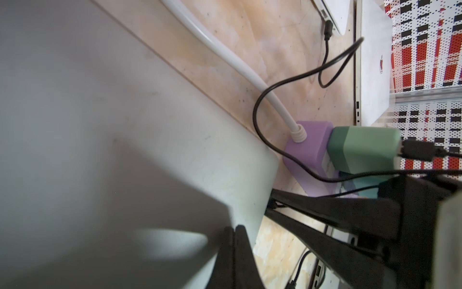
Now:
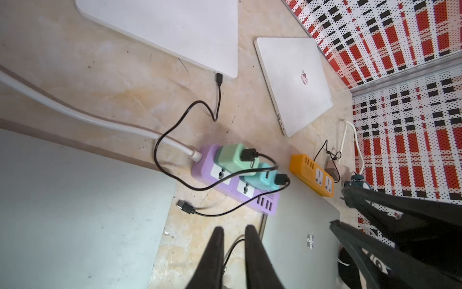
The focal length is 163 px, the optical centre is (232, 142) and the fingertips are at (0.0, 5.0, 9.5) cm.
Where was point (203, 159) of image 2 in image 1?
[309, 139]
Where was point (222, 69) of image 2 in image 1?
[337, 16]
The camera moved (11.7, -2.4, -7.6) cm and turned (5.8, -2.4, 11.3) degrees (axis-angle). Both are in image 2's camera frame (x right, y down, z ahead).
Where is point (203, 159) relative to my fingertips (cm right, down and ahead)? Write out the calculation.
In image 1: (309, 139)
Lens distortion: small
Without the rotation = (309, 139) rotated by (-5.8, 2.4, -11.3) degrees = (317, 139)
Shift in x = 317 - 203 = 114 px
Pixels from centre = 317 - 232 = 85 px
Depth = (focal length × move right - pixels from centre × move ahead) / shift = (163 × 11.7 - 85 × (-7.6)) / 114 = (1907.1 - (-646)) / 114 = 2553.1 / 114 = 22.4 cm
Right of the camera ≈ -4.1 cm
Down from the camera ≈ 2.1 cm
Offset = (right, down, depth) - fingertips = (-4.1, 2.1, 22.4) - (0.0, 5.0, 9.5) = (-4.1, -2.9, 12.9) cm
Would closing now pinch that exact spot? no
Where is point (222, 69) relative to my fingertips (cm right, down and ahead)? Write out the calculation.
In image 1: (337, 16)
Lens distortion: small
Without the rotation = (337, 16) rotated by (-5.8, 2.4, -11.3) degrees = (314, 21)
Shift in x = 314 - 222 = 92 px
Pixels from centre = 314 - 232 = 82 px
Depth = (focal length × move right - pixels from centre × move ahead) / shift = (163 × 11.7 - 82 × (-7.6)) / 92 = (1907.1 - (-623.2)) / 92 = 2530.3 / 92 = 27.5 cm
Right of the camera ≈ -1.6 cm
Down from the camera ≈ -11.6 cm
Offset = (right, down, depth) - fingertips = (-1.6, -11.6, 27.5) - (0.0, 5.0, 9.5) = (-1.6, -16.6, 18.0) cm
Would closing now pinch that exact spot? no
